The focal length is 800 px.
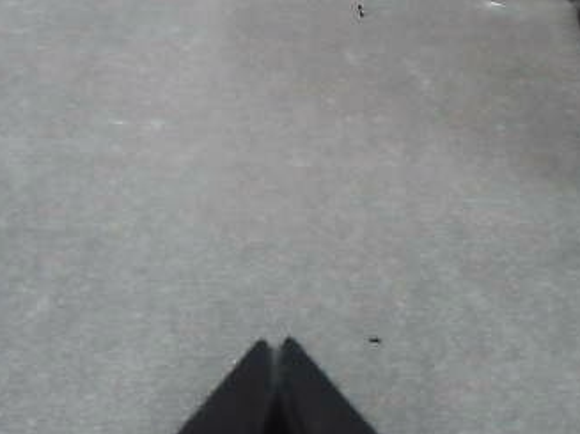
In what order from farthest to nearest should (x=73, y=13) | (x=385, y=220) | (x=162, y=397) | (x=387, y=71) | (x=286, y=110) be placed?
(x=73, y=13) > (x=387, y=71) > (x=286, y=110) > (x=385, y=220) > (x=162, y=397)

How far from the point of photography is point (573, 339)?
0.278 metres

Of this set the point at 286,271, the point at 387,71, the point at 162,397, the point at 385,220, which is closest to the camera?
the point at 162,397

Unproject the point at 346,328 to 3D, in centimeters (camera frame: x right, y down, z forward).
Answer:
(1.9, 3.8, 27.8)

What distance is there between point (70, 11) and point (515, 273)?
29.8 cm

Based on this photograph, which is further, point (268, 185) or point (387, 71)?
point (387, 71)

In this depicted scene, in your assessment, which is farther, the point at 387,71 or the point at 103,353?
the point at 387,71

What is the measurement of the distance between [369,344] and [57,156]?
16.5cm

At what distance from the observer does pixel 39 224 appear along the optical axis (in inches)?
12.40

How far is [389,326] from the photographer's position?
0.279 m

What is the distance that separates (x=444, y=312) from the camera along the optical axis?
28.5cm

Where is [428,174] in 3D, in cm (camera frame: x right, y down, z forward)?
(5.9, -1.8, 34.6)

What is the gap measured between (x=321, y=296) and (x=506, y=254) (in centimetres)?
7.5

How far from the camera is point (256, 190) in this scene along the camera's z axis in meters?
0.334

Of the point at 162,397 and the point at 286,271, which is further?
the point at 286,271

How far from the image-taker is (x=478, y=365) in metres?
0.268

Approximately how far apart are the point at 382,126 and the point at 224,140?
74 millimetres

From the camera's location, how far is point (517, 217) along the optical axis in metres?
0.326

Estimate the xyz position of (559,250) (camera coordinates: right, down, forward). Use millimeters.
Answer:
(103, 13, 311)

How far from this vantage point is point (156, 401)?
0.253 meters

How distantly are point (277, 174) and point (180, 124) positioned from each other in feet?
0.192

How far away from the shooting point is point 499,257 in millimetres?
307
